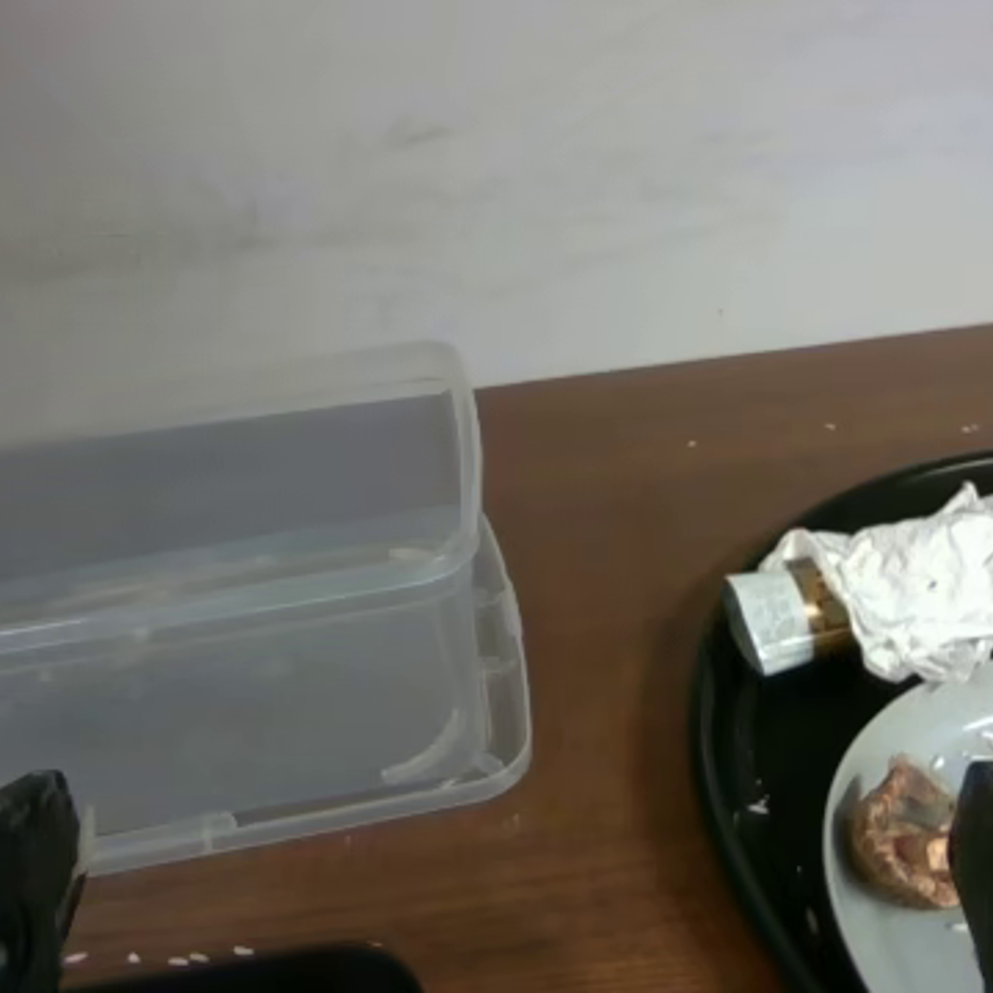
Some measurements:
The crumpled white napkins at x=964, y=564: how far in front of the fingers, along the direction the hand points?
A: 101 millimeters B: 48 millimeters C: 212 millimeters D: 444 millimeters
C
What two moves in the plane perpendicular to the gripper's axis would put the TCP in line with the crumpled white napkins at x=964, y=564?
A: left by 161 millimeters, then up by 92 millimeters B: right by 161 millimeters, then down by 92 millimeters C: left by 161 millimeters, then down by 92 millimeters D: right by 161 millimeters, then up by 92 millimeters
B
